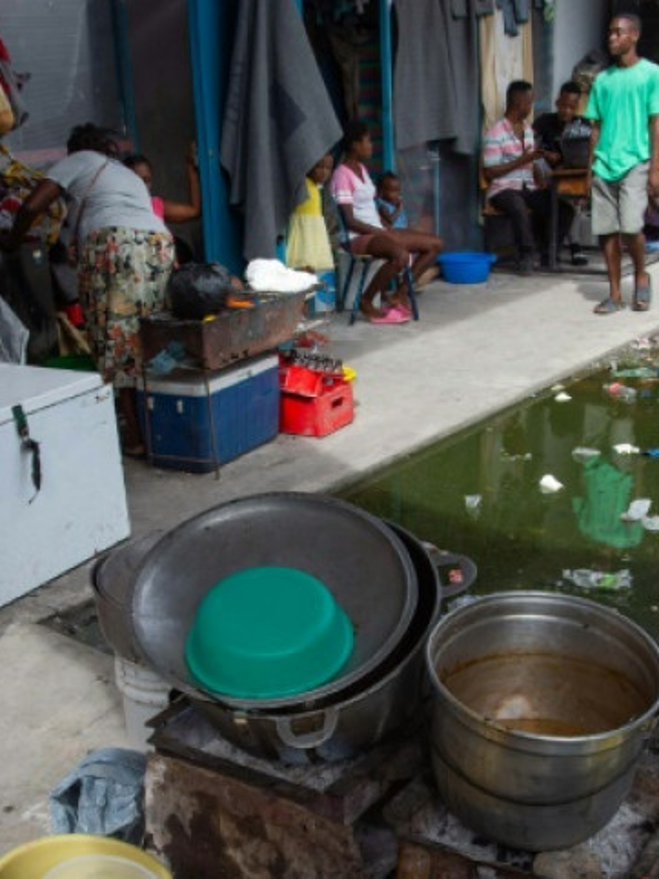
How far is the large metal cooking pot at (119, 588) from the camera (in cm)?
276.4
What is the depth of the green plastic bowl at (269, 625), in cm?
211.9
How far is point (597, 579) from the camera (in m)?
4.410
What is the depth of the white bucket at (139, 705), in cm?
289.6
